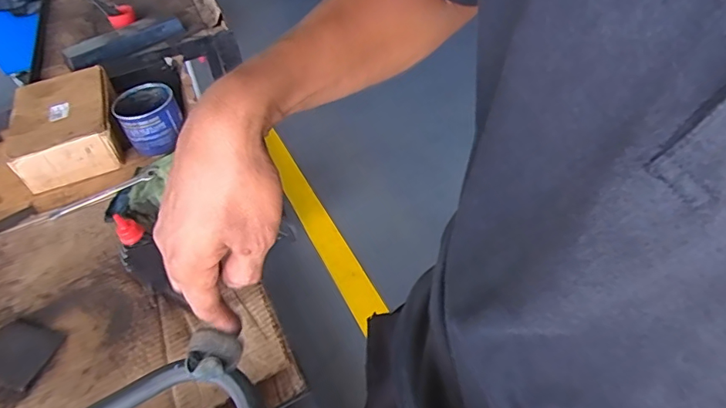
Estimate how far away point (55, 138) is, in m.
0.834
